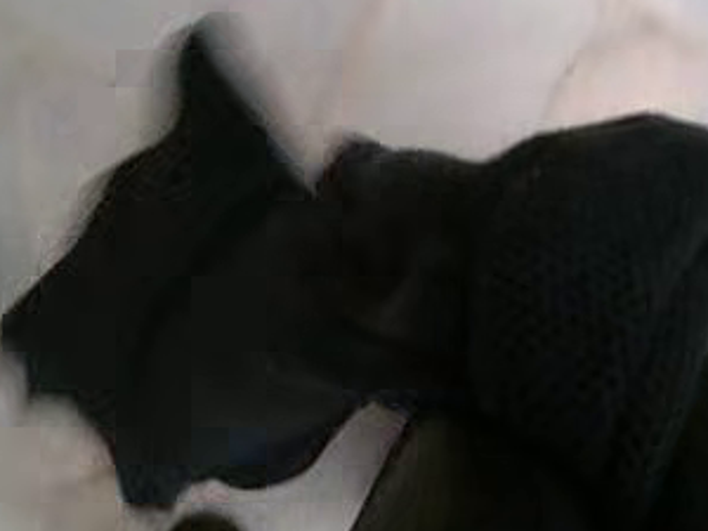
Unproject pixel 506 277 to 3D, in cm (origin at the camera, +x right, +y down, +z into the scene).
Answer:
(1.0, 0.1, 6.3)

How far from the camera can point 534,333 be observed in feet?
0.201

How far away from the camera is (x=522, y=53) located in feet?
2.155

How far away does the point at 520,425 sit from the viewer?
0.061 metres

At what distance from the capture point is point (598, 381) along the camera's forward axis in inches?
2.33

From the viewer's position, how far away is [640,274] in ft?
0.200

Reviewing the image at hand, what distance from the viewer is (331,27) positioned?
0.650m

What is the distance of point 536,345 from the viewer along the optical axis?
61 millimetres

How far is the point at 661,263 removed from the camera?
62 millimetres

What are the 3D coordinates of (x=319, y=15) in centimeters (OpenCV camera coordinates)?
(-2.2, -16.8, 64.9)

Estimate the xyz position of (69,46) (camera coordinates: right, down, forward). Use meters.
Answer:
(-0.185, -0.143, 0.639)

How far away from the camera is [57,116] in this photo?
0.637 metres
